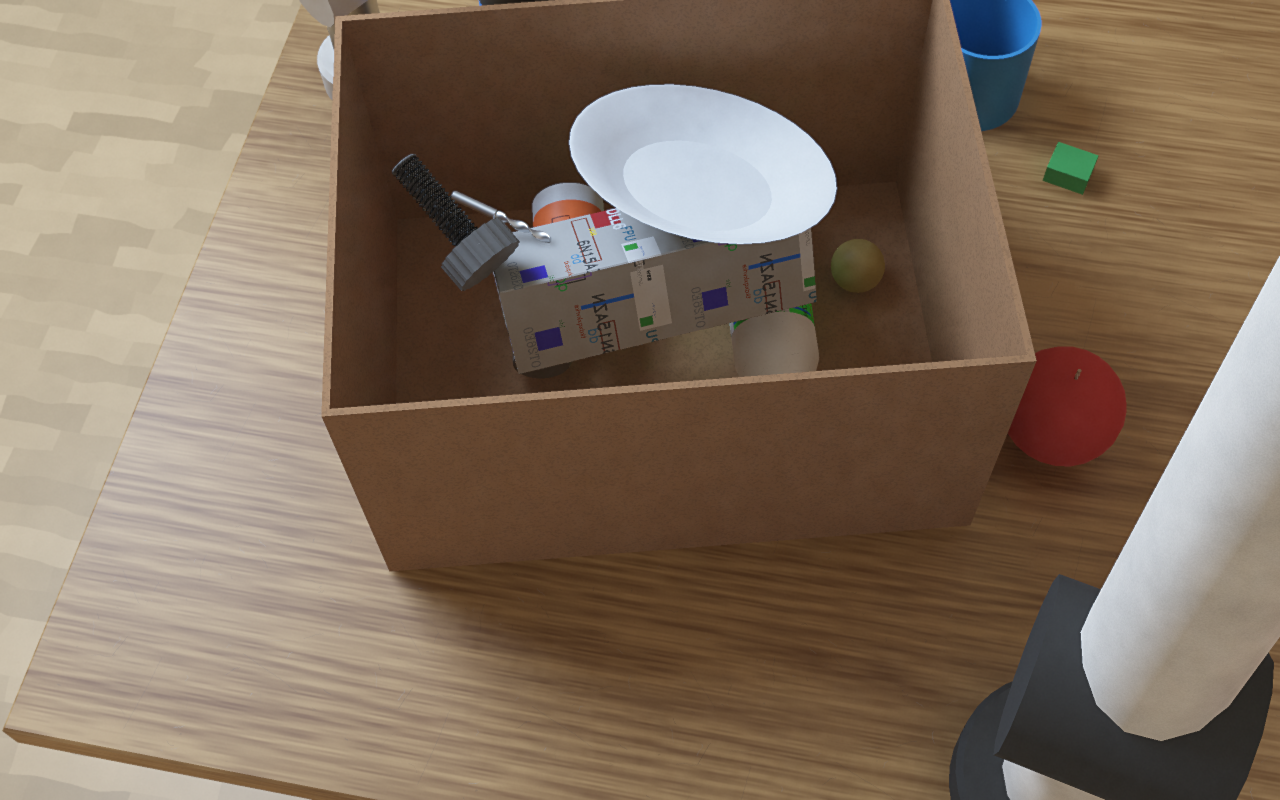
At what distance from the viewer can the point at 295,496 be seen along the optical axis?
1.05 m

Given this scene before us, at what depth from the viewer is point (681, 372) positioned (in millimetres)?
1087

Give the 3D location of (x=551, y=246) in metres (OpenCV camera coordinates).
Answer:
(-0.058, -0.100, 0.968)

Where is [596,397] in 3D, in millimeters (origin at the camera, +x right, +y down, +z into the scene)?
(-24, -1, 831)

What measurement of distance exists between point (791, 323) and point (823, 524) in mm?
142

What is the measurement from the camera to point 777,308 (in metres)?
0.99

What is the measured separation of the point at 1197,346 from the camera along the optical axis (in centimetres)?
109.0

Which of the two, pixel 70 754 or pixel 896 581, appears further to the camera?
pixel 70 754

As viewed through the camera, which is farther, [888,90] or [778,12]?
[888,90]

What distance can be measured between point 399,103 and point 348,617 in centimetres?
35.8

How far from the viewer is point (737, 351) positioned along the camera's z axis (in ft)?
3.43

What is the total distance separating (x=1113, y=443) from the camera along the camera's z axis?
39.91 inches

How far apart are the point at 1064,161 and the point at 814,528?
1.225 ft

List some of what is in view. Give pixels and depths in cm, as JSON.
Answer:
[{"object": "box", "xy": [638, 286], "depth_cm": 95.3}, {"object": "ball", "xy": [857, 265], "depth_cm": 108.5}]

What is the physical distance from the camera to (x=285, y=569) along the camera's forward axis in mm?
1021

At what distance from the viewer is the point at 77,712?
975 mm

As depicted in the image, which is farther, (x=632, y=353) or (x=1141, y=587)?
(x=632, y=353)

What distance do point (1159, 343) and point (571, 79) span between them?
46.9 centimetres
